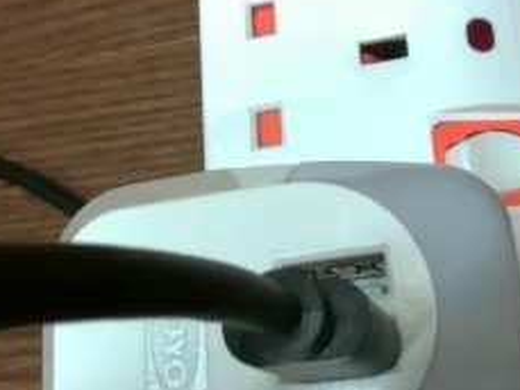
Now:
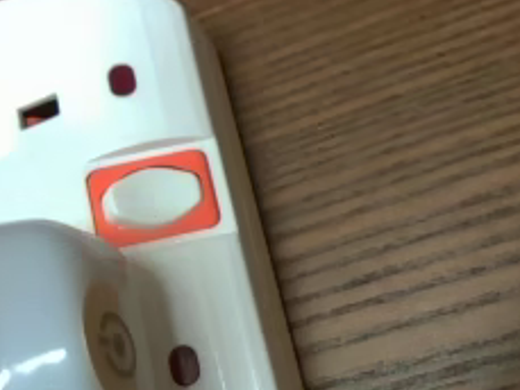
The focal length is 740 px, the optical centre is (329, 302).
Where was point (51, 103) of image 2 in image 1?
[398, 43]
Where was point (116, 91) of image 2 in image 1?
[473, 45]
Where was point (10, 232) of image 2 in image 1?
[442, 177]
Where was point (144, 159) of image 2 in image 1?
[493, 121]
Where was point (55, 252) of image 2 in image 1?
[490, 207]
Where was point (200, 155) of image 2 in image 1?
out of view
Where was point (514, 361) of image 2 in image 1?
out of view
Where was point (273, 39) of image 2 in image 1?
out of view
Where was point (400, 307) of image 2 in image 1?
out of view
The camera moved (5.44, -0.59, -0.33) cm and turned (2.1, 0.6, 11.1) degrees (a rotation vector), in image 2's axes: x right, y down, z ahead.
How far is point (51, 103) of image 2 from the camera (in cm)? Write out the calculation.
In image 1: (398, 43)
Lens distortion: small
Without the rotation = (398, 43) rotated by (-2.1, -0.6, -11.1) degrees = (342, 66)
Disparity in x = 342 - 51 = 291 px
Pixels from centre = 342 - 329 = 13 px
Depth = (focal length * move right - pixels from centre * move ahead) / disparity = (740 * 5.44 - 13 * (-0.33)) / 291 = (4025.6 - (-4.29)) / 291 = 4029.89 / 291 = 13.8 cm
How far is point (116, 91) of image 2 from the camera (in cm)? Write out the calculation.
In image 1: (473, 45)
Lens distortion: small
Without the rotation = (473, 45) rotated by (-2.1, -0.6, -11.1) degrees = (414, 54)
Disparity in x = 414 - 116 = 298 px
Pixels from centre = 414 - 329 = 85 px
Depth = (focal length * move right - pixels from centre * move ahead) / disparity = (740 * 5.44 - 85 * (-0.33)) / 298 = (4025.6 - (-28.05)) / 298 = 4053.65 / 298 = 13.6 cm
